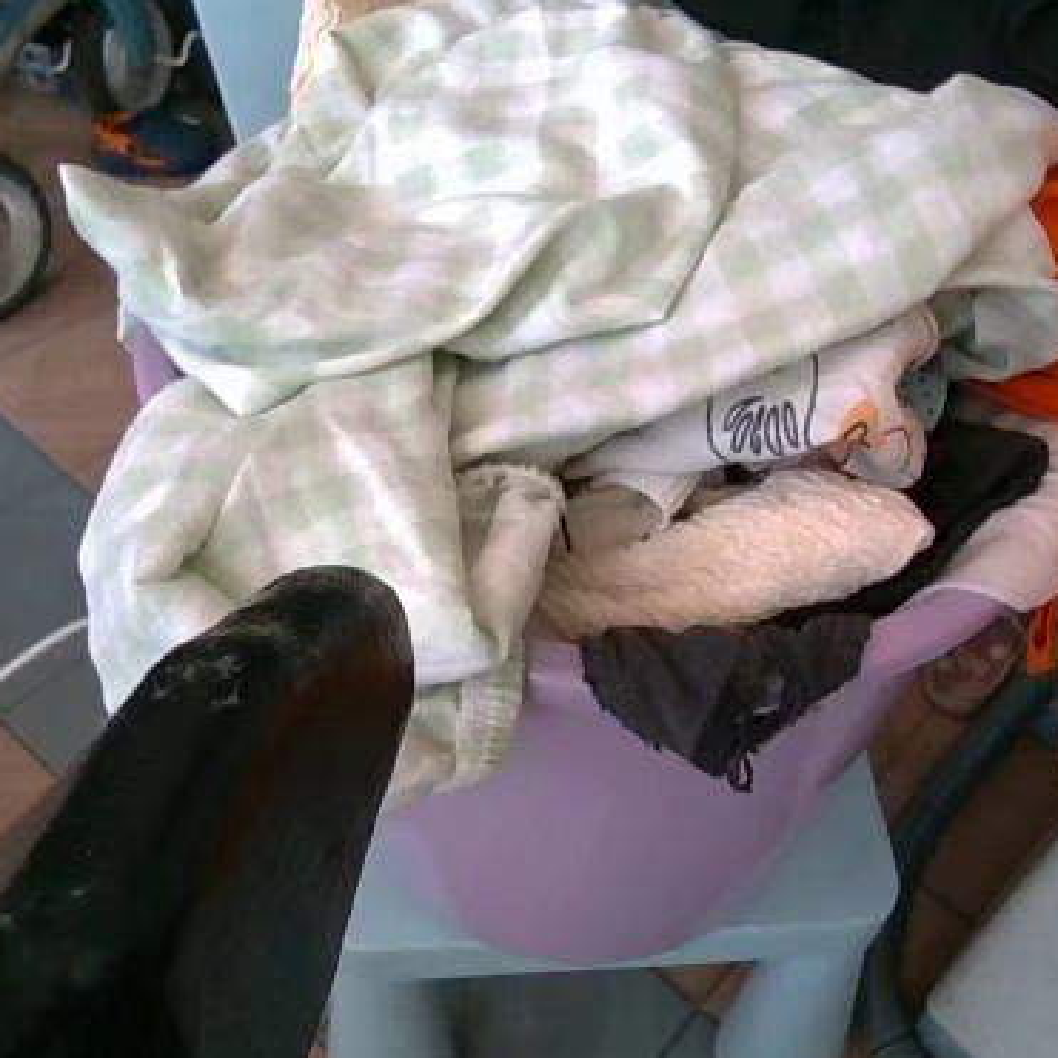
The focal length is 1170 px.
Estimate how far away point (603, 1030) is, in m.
0.84
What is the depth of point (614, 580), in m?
0.34
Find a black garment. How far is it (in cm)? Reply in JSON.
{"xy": [702, 694], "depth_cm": 29.7}
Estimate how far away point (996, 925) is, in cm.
70.0
